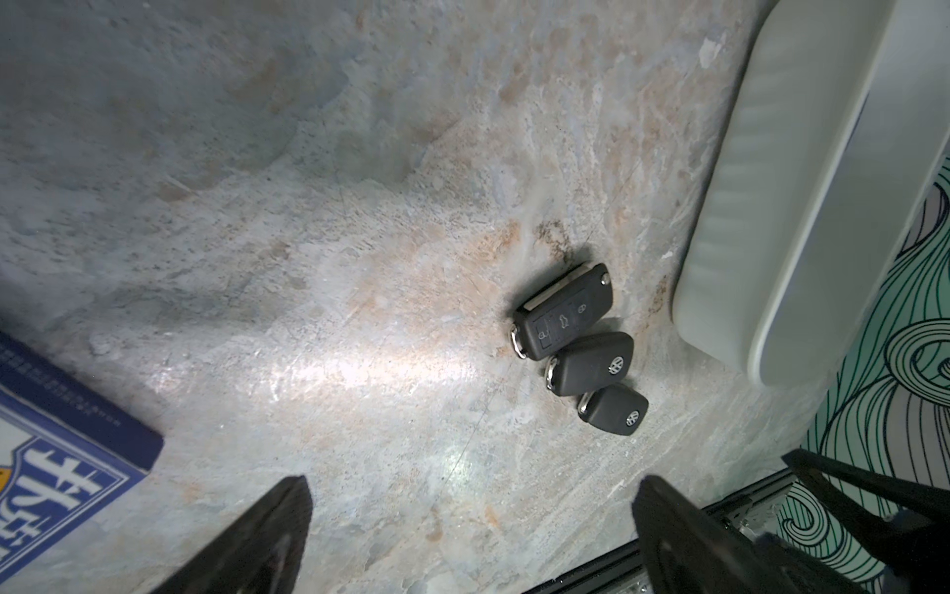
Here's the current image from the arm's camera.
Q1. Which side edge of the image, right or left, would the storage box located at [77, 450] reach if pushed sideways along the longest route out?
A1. right

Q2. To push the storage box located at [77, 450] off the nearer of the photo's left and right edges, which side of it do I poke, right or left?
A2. right

